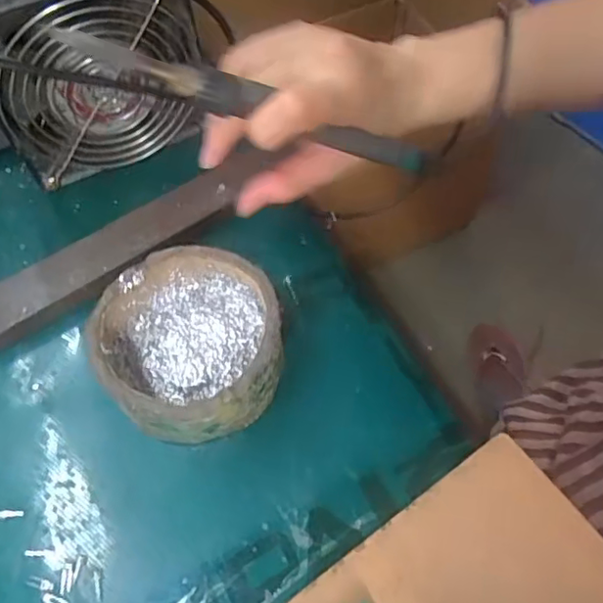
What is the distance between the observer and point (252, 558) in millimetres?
265

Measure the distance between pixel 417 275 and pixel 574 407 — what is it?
0.689 m

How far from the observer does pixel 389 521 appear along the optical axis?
0.270 m

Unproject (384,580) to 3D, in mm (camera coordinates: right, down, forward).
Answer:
(36, 120, 257)

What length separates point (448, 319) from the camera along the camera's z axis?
1.087m

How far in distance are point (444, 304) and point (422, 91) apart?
0.812 meters

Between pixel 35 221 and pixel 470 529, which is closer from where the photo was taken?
pixel 470 529

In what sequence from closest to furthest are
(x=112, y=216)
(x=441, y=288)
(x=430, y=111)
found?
(x=430, y=111)
(x=112, y=216)
(x=441, y=288)

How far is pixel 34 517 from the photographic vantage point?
10.79 inches

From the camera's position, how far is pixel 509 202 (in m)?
1.127

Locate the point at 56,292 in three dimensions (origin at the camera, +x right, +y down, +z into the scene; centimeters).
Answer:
(-13.3, -0.5, 31.5)

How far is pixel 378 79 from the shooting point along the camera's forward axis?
0.949ft

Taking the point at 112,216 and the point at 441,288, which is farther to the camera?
the point at 441,288

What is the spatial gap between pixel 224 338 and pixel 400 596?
0.141 meters

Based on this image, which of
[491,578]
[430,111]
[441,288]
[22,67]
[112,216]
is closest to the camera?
[491,578]

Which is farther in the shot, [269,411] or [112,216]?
[112,216]

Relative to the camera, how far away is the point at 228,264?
0.957 ft

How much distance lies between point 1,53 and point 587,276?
1110mm

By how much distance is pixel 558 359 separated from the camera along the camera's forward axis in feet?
3.530

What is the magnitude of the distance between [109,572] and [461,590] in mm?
153

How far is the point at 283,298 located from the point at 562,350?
2.988ft

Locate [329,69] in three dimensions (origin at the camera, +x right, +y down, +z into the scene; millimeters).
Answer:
(13, -109, 268)

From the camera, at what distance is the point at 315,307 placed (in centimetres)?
32.3
